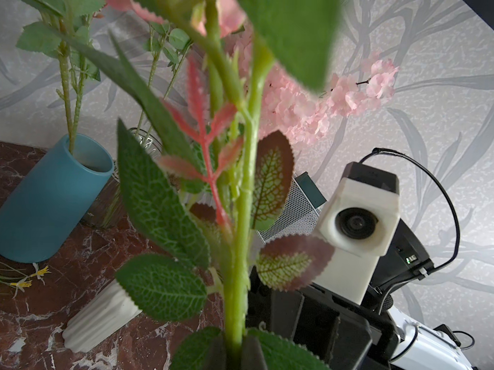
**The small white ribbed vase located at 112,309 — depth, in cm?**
33.0

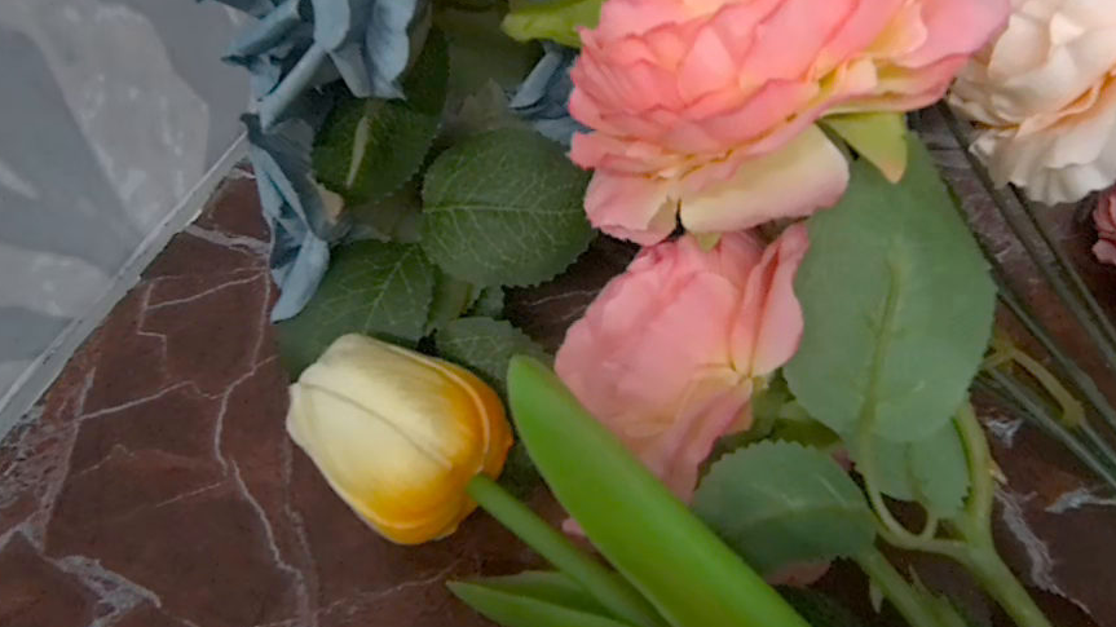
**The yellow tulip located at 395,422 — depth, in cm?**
16.1

